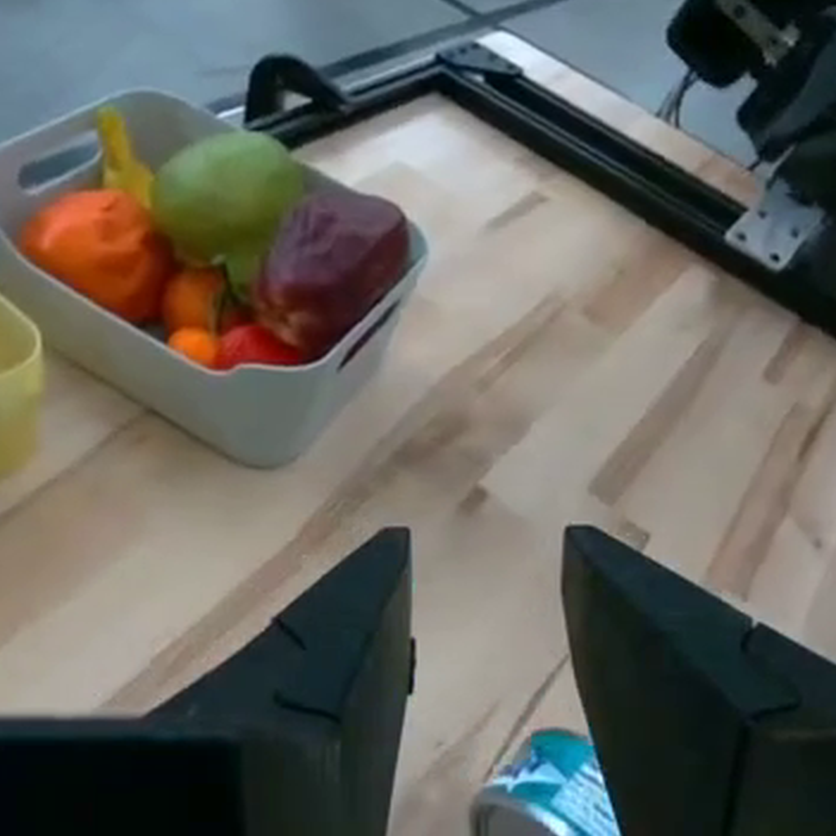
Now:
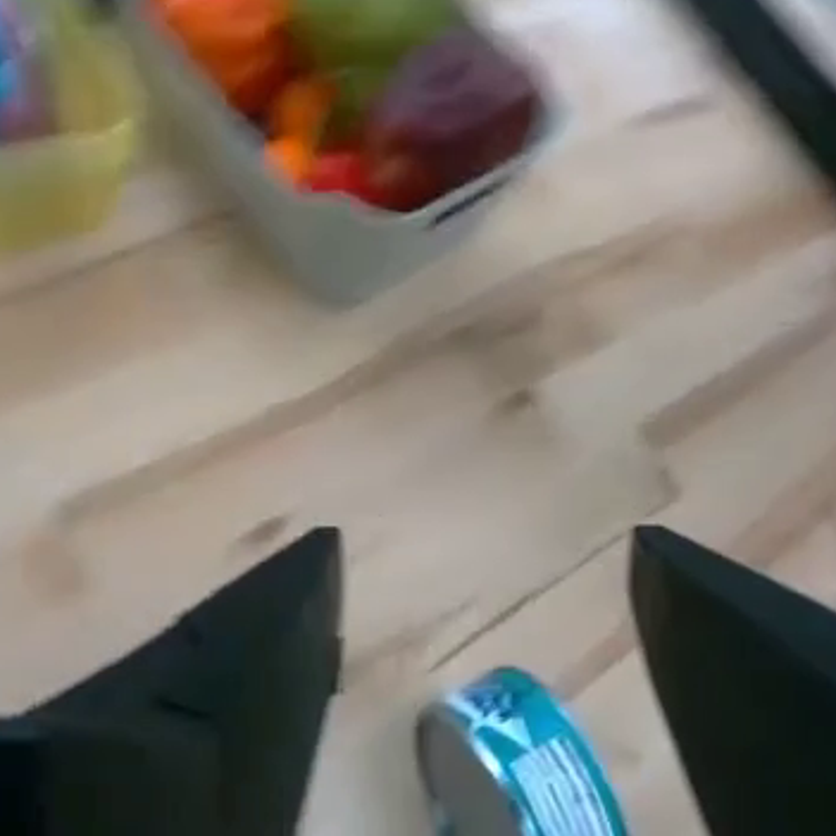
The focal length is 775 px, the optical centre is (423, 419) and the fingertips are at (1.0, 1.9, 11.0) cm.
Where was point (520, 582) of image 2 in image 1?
[535, 671]
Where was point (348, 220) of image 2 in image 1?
[265, 381]
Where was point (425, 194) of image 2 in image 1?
[329, 338]
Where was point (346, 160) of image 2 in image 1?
[245, 332]
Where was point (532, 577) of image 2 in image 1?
[544, 662]
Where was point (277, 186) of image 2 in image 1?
[190, 372]
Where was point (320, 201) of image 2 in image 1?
[234, 373]
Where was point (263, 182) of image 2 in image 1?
[174, 373]
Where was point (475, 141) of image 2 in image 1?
[359, 279]
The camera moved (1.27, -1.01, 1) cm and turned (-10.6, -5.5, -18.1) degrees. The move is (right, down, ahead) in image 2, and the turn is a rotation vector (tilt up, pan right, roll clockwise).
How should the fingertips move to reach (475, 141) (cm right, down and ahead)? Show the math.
In image 1: (359, 279)
Lens distortion: small
With the camera's turn undone = (359, 279) rotated by (10.6, 5.5, 18.1) degrees = (504, 124)
Parallax in x = 504 - 475 = 29 px
Pixels from centre = 504 - 423 = 81 px
Depth = (focal length × move right - pixels from centre × move ahead) / parallax = (775 × 1.27 - 81 × 1) / 29 = (984.25 - 81) / 29 = 903.25 / 29 = 31.1 cm
Right of the camera = (x - centre x) × depth / focal length = (475 - 423) × 31.1 / 775 = 2.1 cm
Down from the camera = (y - centre y) × depth / focal length = (141 - 419) × 31.1 / 775 = -11.2 cm
From the fingertips = (right, down, depth) - fingertips = (2.1, -11.2, 31.1) - (1.0, 1.9, 11.0) = (1.1, -13.1, 20.1) cm
If I closed now, would that point be between the fingertips? no
